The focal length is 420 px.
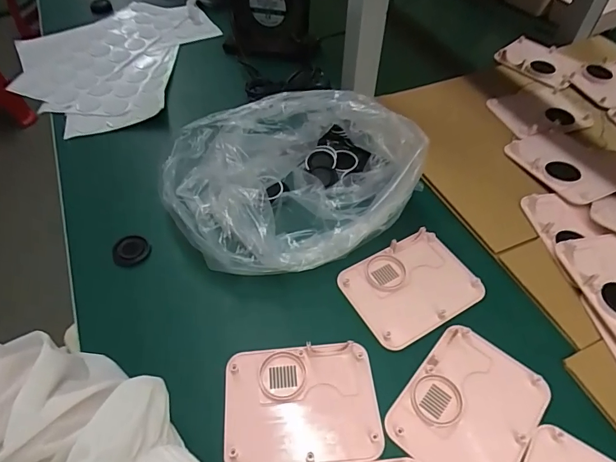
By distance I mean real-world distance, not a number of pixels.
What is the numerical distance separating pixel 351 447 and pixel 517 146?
1.393ft

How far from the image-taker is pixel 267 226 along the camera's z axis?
411 mm

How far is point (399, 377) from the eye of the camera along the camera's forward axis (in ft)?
1.193

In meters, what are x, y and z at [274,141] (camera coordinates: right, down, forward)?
(-0.041, -0.111, 0.514)

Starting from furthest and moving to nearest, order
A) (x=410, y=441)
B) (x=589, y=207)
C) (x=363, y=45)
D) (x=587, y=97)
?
(x=587, y=97) > (x=363, y=45) > (x=589, y=207) > (x=410, y=441)

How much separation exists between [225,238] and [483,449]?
0.931 feet

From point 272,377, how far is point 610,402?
288 millimetres

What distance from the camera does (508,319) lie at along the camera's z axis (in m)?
0.398

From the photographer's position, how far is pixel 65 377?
0.957 ft

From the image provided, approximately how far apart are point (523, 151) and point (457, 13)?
63.4 cm

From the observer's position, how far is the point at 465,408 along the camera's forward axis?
0.347m

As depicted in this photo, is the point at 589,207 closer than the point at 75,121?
Yes

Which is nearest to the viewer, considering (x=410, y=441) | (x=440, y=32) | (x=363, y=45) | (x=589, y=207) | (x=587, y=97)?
(x=410, y=441)

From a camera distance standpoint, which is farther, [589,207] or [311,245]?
[589,207]

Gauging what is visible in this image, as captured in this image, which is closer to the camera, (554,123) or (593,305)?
(593,305)

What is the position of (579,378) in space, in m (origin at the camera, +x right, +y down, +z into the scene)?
(0.238, 0.129, 0.364)

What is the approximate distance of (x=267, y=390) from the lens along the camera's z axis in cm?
35.6

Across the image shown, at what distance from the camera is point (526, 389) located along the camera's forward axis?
0.356 metres

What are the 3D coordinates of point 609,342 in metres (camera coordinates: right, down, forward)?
(0.273, 0.101, 0.377)

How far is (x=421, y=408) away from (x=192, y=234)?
268mm

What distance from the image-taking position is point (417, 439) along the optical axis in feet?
1.091

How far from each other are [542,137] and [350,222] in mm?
336

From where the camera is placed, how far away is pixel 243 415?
0.342 meters
